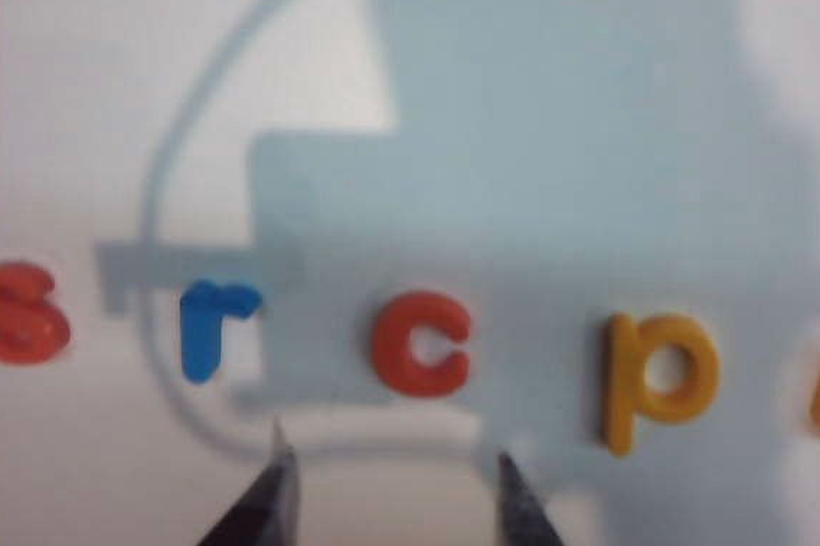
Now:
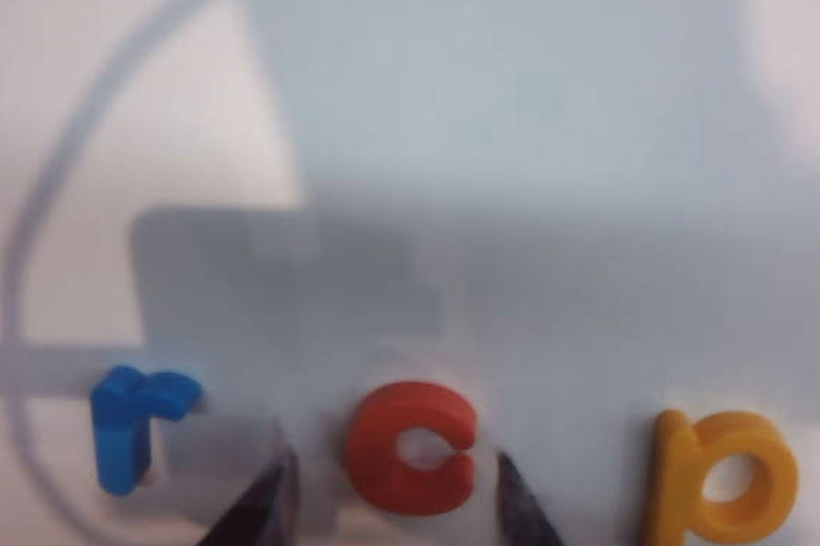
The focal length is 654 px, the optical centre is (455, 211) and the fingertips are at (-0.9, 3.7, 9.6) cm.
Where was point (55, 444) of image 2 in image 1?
[167, 334]
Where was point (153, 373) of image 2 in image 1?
[226, 286]
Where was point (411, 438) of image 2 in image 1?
[421, 336]
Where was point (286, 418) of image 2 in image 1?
[330, 319]
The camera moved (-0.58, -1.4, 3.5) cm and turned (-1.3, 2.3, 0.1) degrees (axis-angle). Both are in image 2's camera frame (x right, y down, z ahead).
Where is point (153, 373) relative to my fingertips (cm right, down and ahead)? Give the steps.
Same point in image 1: (226, 286)
Lens distortion: small
With the camera's turn undone = (226, 286) rotated by (1.3, -2.3, -0.1) degrees = (197, 272)
Disparity in y = 272 - 373 = -101 px
Pixels from centre = 272 - 211 = 61 px
Depth = (focal length * move down - pixels from centre * move ahead) / disparity = (654 * (-1.4) - 61 * 3.5) / (-101) = (-915.6 - 213.5) / (-101) = -1129.1 / (-101) = 11.2 cm
Right of the camera = (x - centre x) * depth / focal length = (153 - 455) * 11.2 / 654 = -5.2 cm
Down from the camera = (y - centre y) * depth / focal length = (373 - 211) * 11.2 / 654 = 2.8 cm
From the fingertips = (right, down, depth) - fingertips = (-5.2, 2.8, 11.2) - (-0.9, 3.7, 9.6) = (-4.3, -0.9, 1.6) cm
If I closed now, would that point be between the fingertips? no
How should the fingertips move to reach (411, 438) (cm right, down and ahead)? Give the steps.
Same point in image 1: (421, 336)
Lens distortion: small
With the camera's turn undone = (421, 336) rotated by (1.3, -2.3, -0.1) degrees = (395, 321)
Disparity in y = 321 - 438 = -117 px
Pixels from centre = 321 - 211 = 110 px
Depth = (focal length * move down - pixels from centre * move ahead) / disparity = (654 * (-1.4) - 110 * 3.5) / (-117) = (-915.6 - 385) / (-117) = -1300.6 / (-117) = 11.1 cm
Right of the camera = (x - centre x) * depth / focal length = (411 - 455) * 11.1 / 654 = -0.7 cm
Down from the camera = (y - centre y) * depth / focal length = (438 - 211) * 11.1 / 654 = 3.9 cm
From the fingertips = (right, down, depth) - fingertips = (-0.7, 3.9, 11.1) - (-0.9, 3.7, 9.6) = (0.2, 0.2, 1.5) cm
If I closed now, would that point be between the fingertips? maybe
